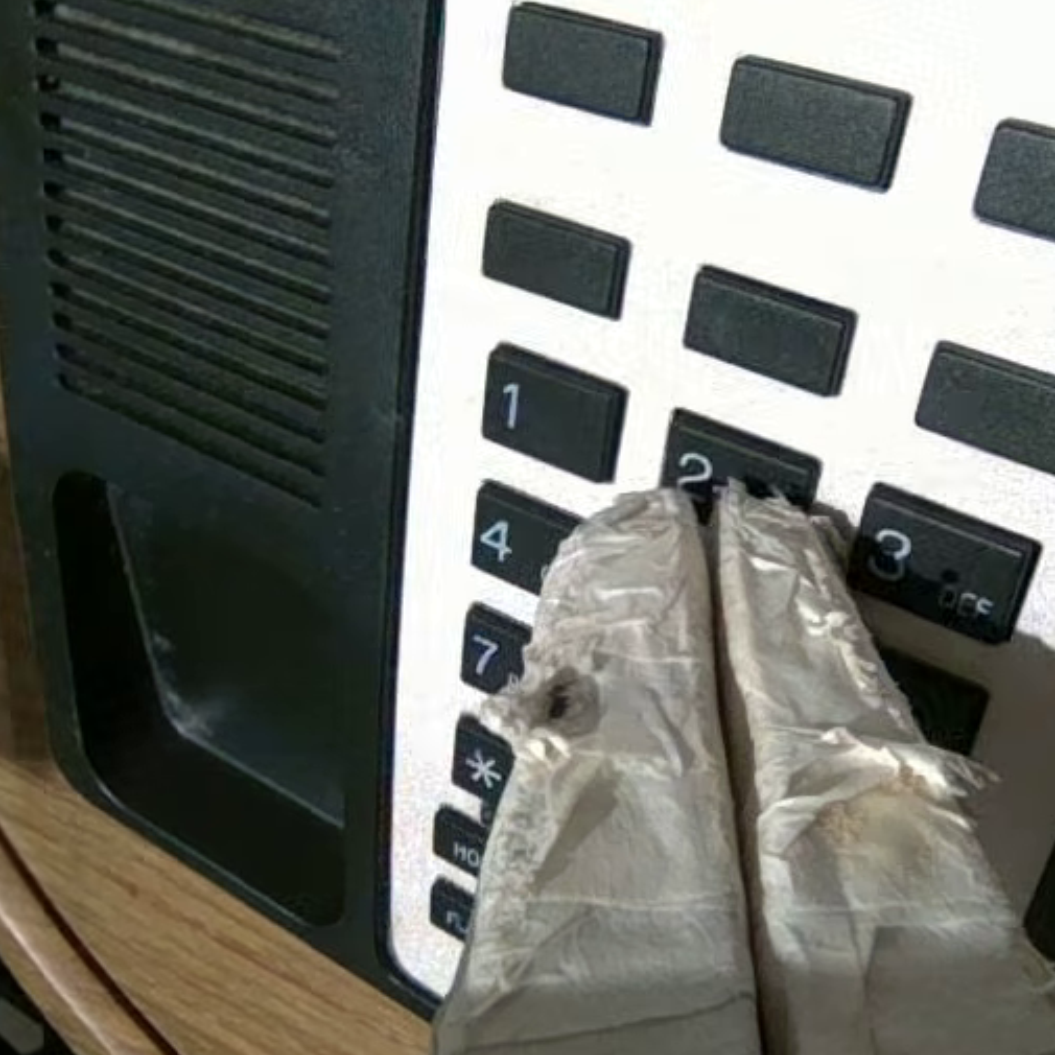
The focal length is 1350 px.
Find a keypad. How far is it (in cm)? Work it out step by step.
Location: (945, 565)
Edges: (856, 533), (1022, 596)
Size in pixels = sqrt((1022 - 856)**2 + (596 - 533)**2) = 178 px
Actual size ~ 1.5 cm
Distance from the camera = focal length * actual size / size in pixels = 1350 * 1.5 / 178 = 11.4 cm
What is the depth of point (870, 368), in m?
0.112
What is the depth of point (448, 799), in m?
0.161
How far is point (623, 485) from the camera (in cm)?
12.8
